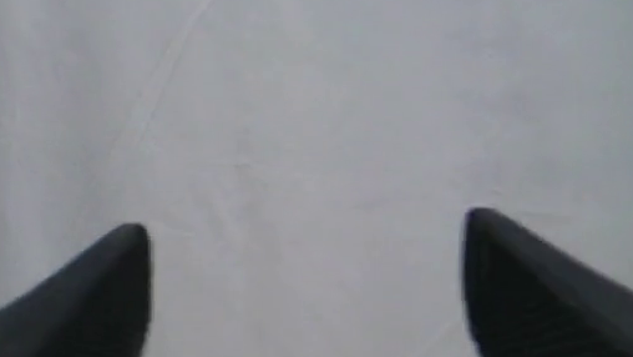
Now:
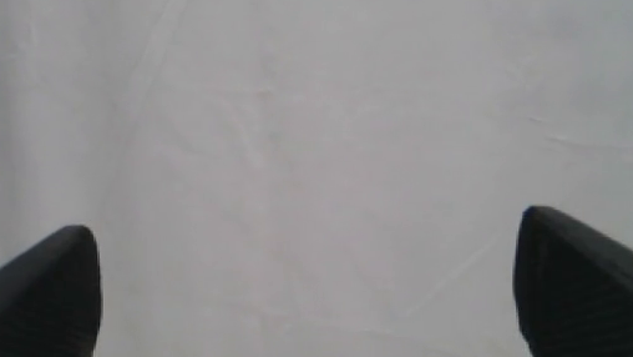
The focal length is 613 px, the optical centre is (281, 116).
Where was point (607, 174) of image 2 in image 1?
[568, 245]
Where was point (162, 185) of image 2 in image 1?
hidden
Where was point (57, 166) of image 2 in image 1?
[35, 240]
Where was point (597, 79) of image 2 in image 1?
[554, 154]
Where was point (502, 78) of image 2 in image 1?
[466, 152]
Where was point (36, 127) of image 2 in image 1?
[16, 201]
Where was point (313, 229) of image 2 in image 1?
[289, 301]
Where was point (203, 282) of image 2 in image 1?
out of view
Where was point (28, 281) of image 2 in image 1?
on the gripper
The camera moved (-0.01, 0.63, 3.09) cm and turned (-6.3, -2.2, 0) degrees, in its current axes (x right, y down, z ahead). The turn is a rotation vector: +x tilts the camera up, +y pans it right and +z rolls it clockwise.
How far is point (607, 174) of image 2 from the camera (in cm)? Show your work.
In image 1: (568, 245)
Lens distortion: small
With the camera's turn undone = (568, 245) rotated by (6.3, 2.2, 0) degrees = (592, 178)
Parallax in x = 592 − 607 = -15 px
Pixels from centre = 592 − 281 = 311 px
Depth = (focal length × move right − pixels from centre × move ahead) / parallax = (613 × (-0.01) − 311 × 3.09) / (-15) = (-6.13 − 960.99) / (-15) = -967.12 / (-15) = 64.5 cm
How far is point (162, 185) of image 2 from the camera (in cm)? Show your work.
In image 1: hidden, so can't triangulate
Depth by eye ≈ 73.4 cm
